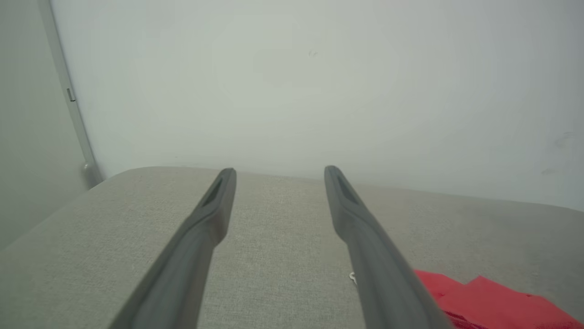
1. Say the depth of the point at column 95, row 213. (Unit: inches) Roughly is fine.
13 in
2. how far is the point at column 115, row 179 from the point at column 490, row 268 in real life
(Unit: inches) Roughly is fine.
26 in
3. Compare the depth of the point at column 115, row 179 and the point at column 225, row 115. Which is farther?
the point at column 225, row 115
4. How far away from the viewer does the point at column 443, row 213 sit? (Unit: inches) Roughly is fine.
16 in
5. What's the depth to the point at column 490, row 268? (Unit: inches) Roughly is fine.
11 in
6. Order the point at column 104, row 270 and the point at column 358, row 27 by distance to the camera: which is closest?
the point at column 104, row 270
